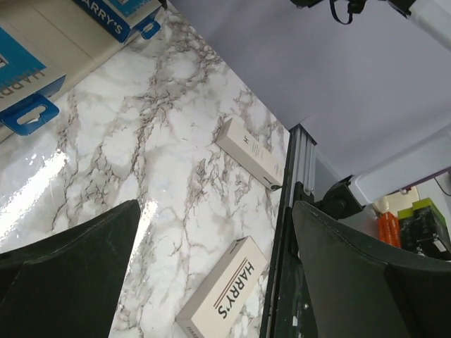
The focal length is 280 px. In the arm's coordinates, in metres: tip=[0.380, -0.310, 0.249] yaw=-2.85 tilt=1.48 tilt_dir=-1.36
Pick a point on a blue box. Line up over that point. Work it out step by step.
Blue box: at (30, 79)
Where the gripper would land: (81, 275)
Gap right in the picture ≈ -0.113 m
Gap up in the picture ≈ 0.155 m
Picture right, in the arm's axes = (cos(yaw), sin(yaw)) = (cos(-2.85), sin(-2.85)) = (-0.958, -0.287)
Picture up, in the arm's axes = (-sin(yaw), cos(yaw)) = (0.287, -0.958)
Move = gap right · picture right + gap up · picture up = -0.113 · (-0.958, -0.287) + 0.155 · (0.287, -0.958) = (0.153, -0.116) m
Goal = tip + move = (0.380, -0.310) + (0.153, -0.116) = (0.533, -0.426) m
Distance to move = √(0.153² + (-0.116)²) = 0.192 m
Lined up already (within 0.02 m)? 0.192 ≥ 0.02, so no
